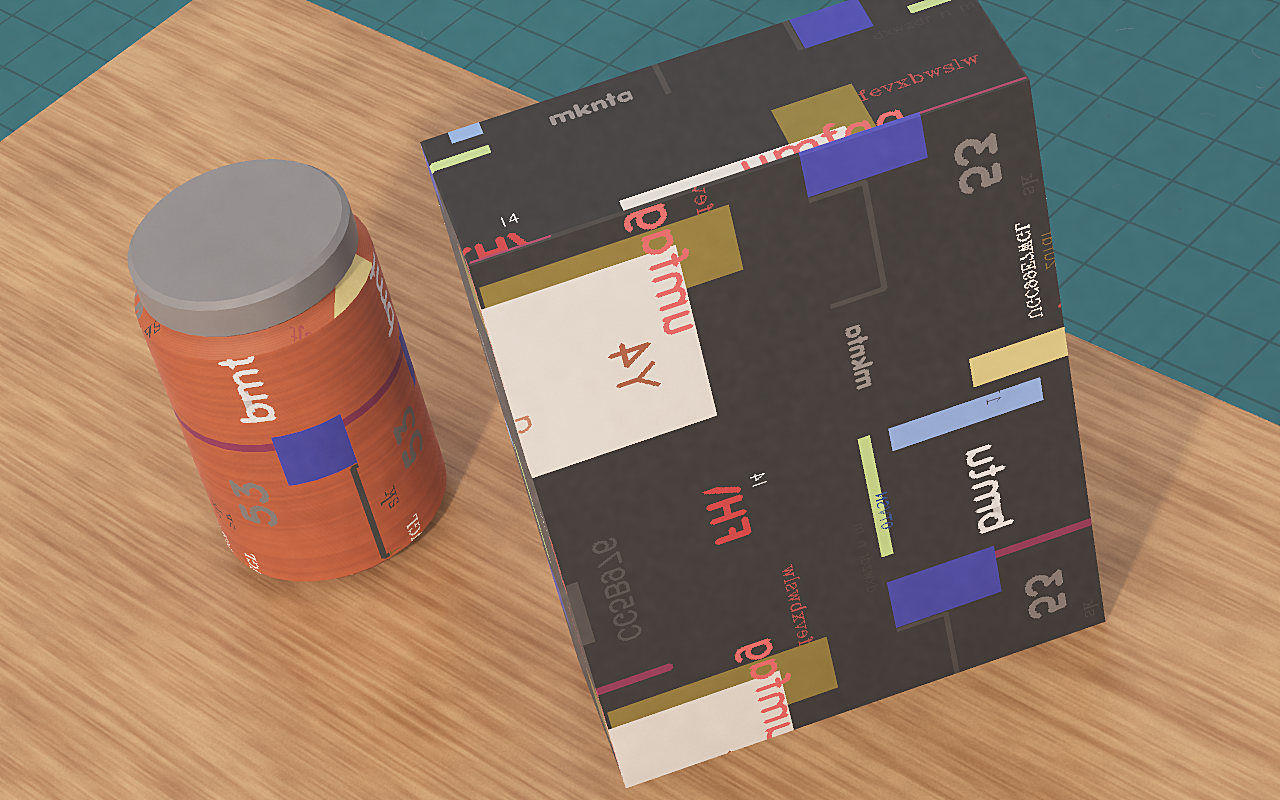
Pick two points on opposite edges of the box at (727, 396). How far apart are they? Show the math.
True span ~ 16.1 cm
Edge pixels: (517, 461), (1059, 295)
Apparent span = sqrt((1059 - 517)**2 + (461 - 295)**2) = 567 px
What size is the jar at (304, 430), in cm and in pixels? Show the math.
True span ~ 14.3 cm
Edge pixels: (217, 168), (352, 574)
Apparent span = sqrt((352 - 217)**2 + (574 - 168)**2) = 428 px
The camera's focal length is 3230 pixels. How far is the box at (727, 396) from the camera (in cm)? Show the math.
Depth = focal length * true span / apparent span = 3230 * 16.1 / 567 = 91.7 cm
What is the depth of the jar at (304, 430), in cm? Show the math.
Depth = focal length * true span / apparent span = 3230 * 14.3 / 428 = 107.9 cm
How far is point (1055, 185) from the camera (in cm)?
255.4
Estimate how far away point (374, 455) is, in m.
1.058
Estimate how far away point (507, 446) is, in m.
1.122
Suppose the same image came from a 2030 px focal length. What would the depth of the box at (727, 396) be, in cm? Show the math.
Depth = focal length * true span / apparent span = 2030 * 16.1 / 567 = 57.6 cm
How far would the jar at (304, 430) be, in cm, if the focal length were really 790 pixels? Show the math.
Depth = focal length * true span / apparent span = 790 * 14.3 / 428 = 26.4 cm
